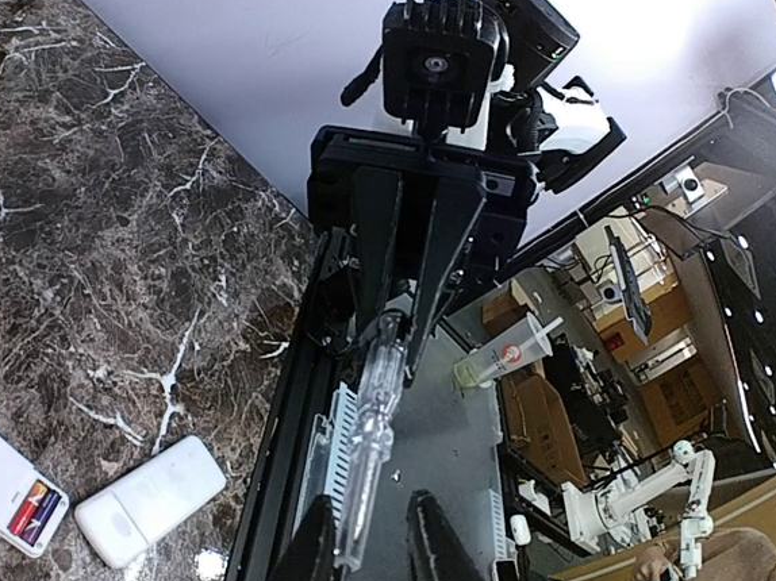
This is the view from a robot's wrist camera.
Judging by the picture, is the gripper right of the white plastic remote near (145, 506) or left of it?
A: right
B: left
A
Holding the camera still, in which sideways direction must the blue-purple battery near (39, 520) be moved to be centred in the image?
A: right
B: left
A
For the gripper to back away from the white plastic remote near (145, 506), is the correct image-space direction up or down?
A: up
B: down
A
